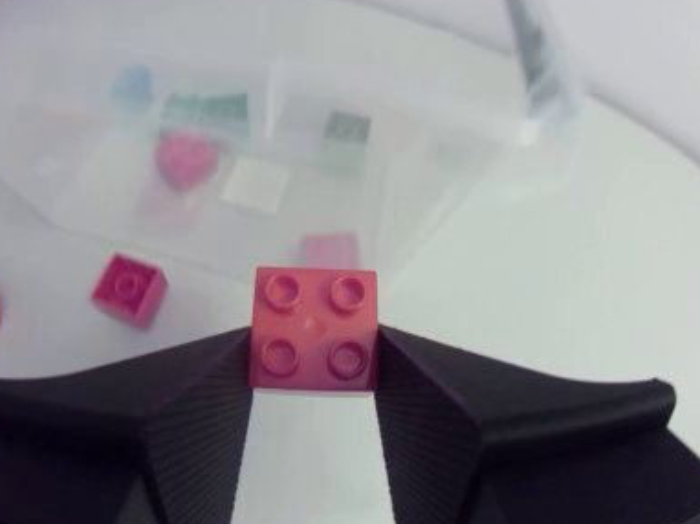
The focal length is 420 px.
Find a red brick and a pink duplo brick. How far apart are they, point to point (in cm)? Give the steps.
Red brick: pixel (131, 290), depth ≈ 21.3 cm
Pink duplo brick: pixel (316, 328), depth ≈ 9.6 cm
Difference in the image plane ≈ 10.4 cm
Depth difference = 21.3 - 9.6 = 11.7 cm
Distance = sqrt(difference in the image plane^2 + depth difference^2) = sqrt(10.4^2 + 11.7^2) = 15.7 cm
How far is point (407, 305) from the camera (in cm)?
24.1
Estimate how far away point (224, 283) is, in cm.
23.9
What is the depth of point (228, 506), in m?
0.073
